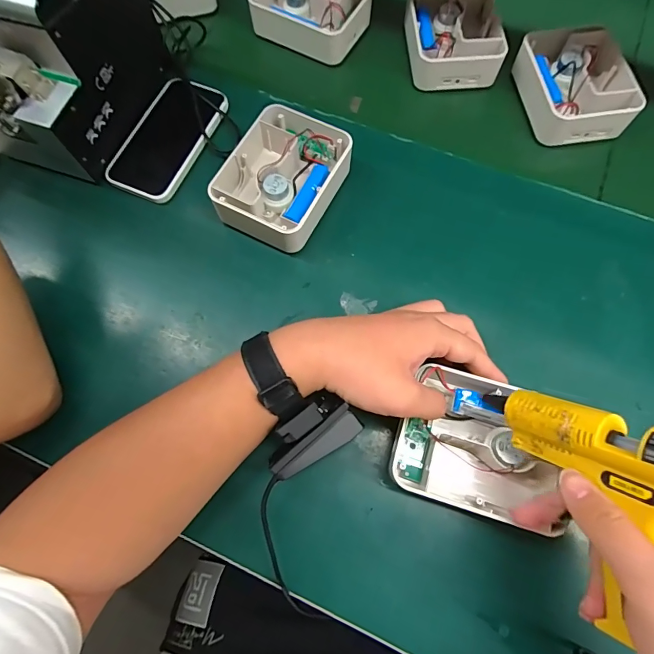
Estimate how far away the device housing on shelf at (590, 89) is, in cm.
45.4
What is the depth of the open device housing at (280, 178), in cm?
40.4
